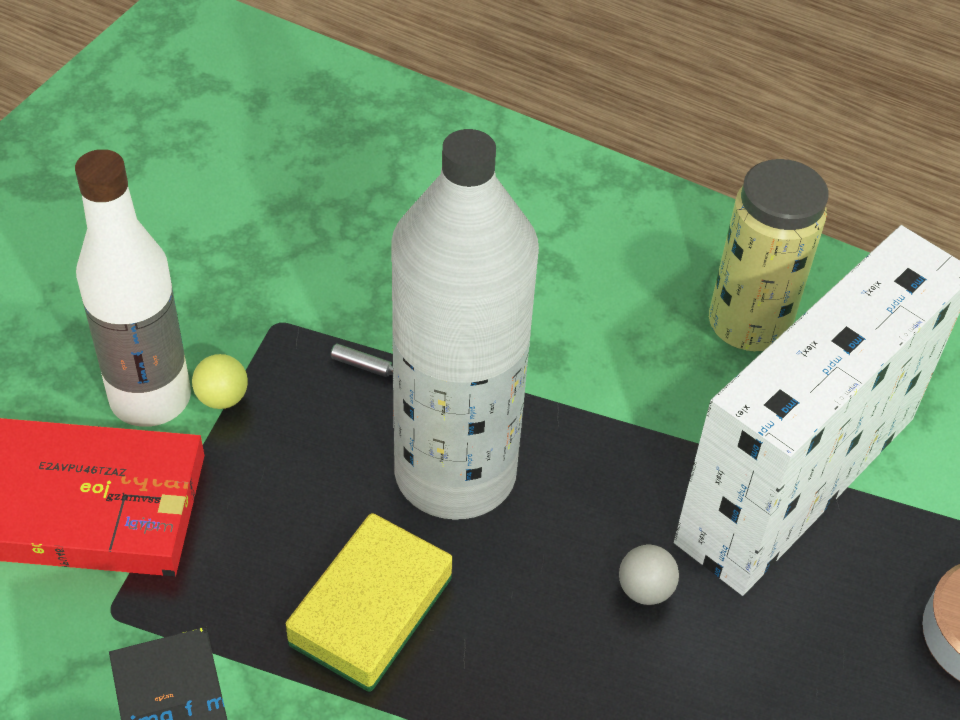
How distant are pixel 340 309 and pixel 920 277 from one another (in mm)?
437

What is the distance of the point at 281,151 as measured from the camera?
50.04 inches

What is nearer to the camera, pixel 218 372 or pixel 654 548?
pixel 654 548

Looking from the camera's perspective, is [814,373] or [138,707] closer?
[138,707]

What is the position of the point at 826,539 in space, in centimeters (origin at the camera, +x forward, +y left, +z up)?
(104.5, -24.2, -12.6)

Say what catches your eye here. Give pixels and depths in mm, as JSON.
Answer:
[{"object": "bottle", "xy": [461, 334], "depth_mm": 888}]

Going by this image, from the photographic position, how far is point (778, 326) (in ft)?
3.69

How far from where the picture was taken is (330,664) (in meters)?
0.96

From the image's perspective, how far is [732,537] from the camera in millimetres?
981

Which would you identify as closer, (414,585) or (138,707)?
(138,707)

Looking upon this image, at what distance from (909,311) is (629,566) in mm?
246

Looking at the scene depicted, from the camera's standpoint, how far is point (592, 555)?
3.379ft

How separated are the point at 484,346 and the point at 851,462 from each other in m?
0.30

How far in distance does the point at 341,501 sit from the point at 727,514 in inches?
10.64

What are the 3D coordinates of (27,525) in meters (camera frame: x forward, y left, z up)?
(0.997, 0.302, -0.110)

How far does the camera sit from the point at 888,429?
3.495 feet

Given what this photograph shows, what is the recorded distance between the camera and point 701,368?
1138 mm

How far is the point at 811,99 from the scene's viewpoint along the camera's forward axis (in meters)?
2.70
